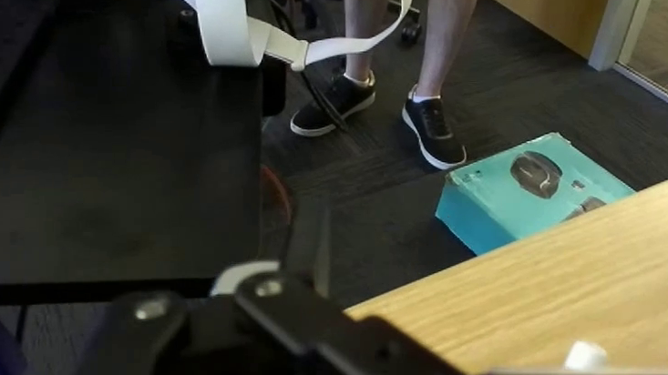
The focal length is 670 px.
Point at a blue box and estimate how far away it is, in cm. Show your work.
Pixel: (529, 188)
Edge pixels: (443, 221), (595, 163)
Apparent size = sqrt((595 - 443)^2 + (221 - 163)^2) = 163 px
Actual size: about 17.7 cm
Depth = focal length * actual size / apparent size = 670 * 17.7 / 163 = 72.8 cm
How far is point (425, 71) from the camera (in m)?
1.658
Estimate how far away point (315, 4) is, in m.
2.084
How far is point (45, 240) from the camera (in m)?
0.332
